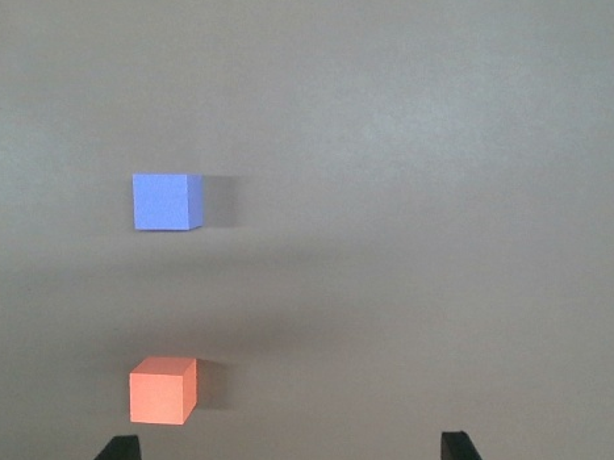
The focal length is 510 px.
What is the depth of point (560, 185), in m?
0.596
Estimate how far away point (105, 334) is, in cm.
64.0
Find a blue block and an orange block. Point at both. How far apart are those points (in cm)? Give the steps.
Blue block: at (166, 199), depth ≈ 54.8 cm
Orange block: at (162, 383), depth ≈ 58.2 cm
Gap in the image plane ≈ 20.8 cm
Depth gap = 58.2 - 54.8 = 3.4 cm
Straight-line distance = sqrt(gap in the image plane^2 + depth gap^2) = sqrt(20.8^2 + 3.4^2) = 21.1 cm
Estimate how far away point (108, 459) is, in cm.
13.1
